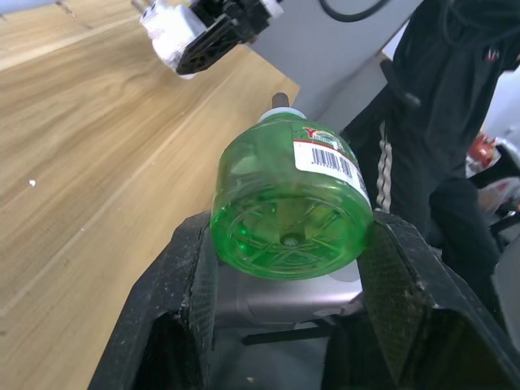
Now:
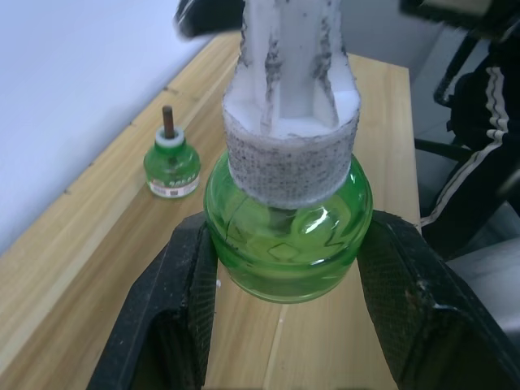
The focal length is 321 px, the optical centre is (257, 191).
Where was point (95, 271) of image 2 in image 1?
out of view
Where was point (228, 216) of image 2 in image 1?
moved
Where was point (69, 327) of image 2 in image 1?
out of view
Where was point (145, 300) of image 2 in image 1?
on the gripper
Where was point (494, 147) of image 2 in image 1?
hidden
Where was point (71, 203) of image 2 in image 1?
out of view
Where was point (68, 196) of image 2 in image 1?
out of view
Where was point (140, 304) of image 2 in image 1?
on the gripper
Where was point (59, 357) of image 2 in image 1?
out of view
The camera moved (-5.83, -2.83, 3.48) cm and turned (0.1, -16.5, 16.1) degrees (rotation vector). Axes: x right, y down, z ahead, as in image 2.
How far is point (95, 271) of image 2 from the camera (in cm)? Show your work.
Match in image 1: out of view, so can't triangulate
Estimated depth: about 22.9 cm
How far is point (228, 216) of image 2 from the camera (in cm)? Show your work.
Match in image 1: it moved, so can't triangulate
Estimated depth: about 7.2 cm
